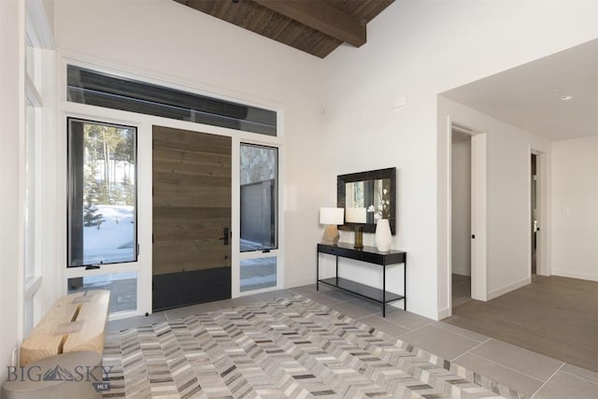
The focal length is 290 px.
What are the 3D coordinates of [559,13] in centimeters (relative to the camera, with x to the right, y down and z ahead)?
(223, -160, 250)

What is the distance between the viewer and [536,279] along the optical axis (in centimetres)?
530

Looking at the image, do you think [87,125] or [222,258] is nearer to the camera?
[87,125]

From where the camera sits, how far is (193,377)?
88.5 inches

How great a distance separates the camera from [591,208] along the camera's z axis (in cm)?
525

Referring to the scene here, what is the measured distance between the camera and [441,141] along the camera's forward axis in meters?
3.48

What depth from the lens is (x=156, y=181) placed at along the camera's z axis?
3637 millimetres

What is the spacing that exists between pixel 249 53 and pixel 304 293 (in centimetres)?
372

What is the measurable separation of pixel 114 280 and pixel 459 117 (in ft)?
15.3

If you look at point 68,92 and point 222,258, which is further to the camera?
point 222,258

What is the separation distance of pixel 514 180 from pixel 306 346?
4181mm

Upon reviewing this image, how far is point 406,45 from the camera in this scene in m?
3.80

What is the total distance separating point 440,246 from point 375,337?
4.43 ft

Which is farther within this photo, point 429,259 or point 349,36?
point 349,36

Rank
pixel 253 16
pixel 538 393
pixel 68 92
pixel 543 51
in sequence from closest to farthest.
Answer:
pixel 538 393
pixel 543 51
pixel 68 92
pixel 253 16

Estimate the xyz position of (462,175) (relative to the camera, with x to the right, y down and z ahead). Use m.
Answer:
(3.19, -0.47, 5.67)

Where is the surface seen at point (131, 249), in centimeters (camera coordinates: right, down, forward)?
(-203, 61, 352)

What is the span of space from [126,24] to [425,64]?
11.8 ft

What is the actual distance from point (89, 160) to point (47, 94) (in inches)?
28.7

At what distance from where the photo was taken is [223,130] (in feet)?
13.6

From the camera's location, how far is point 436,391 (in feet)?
6.79

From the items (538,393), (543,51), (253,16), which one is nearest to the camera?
(538,393)

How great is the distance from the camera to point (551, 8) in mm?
2543
